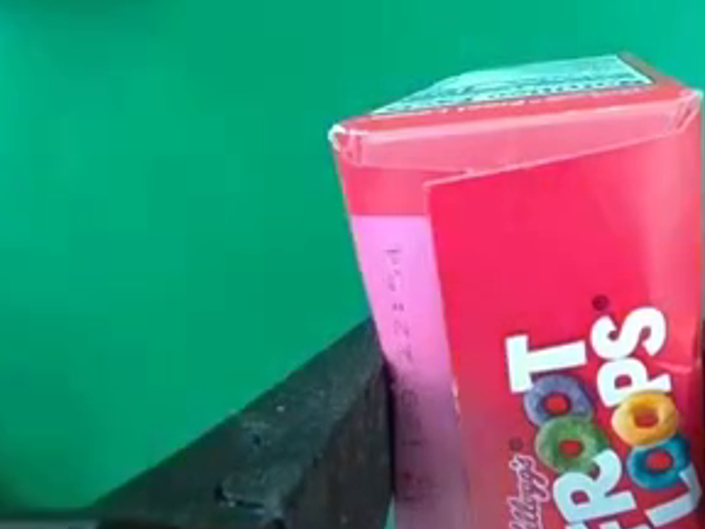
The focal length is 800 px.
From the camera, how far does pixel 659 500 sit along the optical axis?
8.4 centimetres

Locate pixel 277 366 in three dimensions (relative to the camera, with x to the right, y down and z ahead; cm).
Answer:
(-2.6, 3.6, 29.3)

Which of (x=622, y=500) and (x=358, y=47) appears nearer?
(x=622, y=500)

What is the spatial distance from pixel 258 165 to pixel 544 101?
0.708 feet

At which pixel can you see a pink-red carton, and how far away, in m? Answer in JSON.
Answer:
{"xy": [522, 351], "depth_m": 0.082}

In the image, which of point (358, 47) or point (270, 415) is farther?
point (358, 47)

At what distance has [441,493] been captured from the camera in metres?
0.09

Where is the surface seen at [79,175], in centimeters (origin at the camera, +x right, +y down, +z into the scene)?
(-9.6, -3.2, 29.7)

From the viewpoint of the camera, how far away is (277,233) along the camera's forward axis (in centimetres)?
28.8

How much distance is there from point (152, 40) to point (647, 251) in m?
0.25

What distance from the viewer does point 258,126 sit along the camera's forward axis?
0.936 ft

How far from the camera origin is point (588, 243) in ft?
0.26

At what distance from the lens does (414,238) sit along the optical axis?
0.274 ft

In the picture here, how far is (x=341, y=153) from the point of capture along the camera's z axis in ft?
0.28

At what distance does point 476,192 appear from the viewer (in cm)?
8.0

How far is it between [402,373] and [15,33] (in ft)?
0.85

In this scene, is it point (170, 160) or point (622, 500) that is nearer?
point (622, 500)

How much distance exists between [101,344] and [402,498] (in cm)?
22.8
